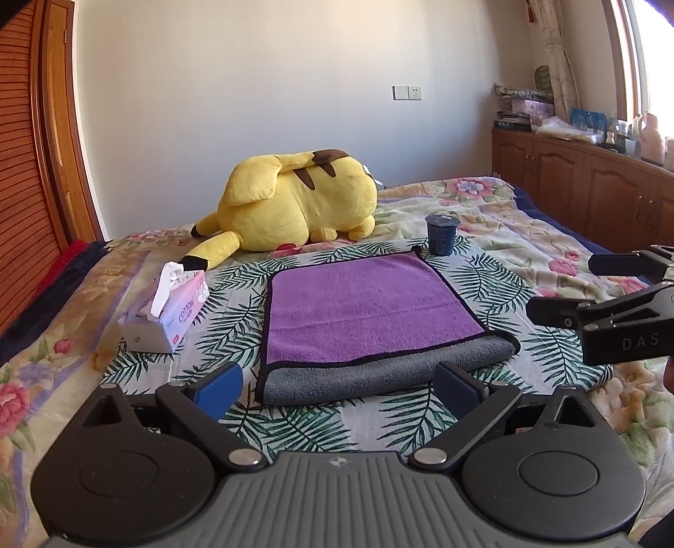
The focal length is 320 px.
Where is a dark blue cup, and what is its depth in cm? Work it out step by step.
Position in the image: (440, 234)
Endpoints: (427, 234), (456, 236)
Size in the image = √((456 − 427)² + (236 − 234)²) = 29 px
True size ≈ 5.5 cm
Distance = focal length × true size / size in the image = 320 × 5.5 / 29 = 60.7 cm
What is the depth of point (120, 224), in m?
1.531
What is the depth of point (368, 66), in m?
1.369
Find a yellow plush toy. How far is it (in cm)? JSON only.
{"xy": [295, 202], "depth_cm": 68.5}
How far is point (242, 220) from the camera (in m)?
0.651
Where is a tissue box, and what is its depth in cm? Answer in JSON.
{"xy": [169, 314], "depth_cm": 38.0}
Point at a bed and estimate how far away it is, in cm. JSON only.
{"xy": [527, 236], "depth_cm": 69.1}
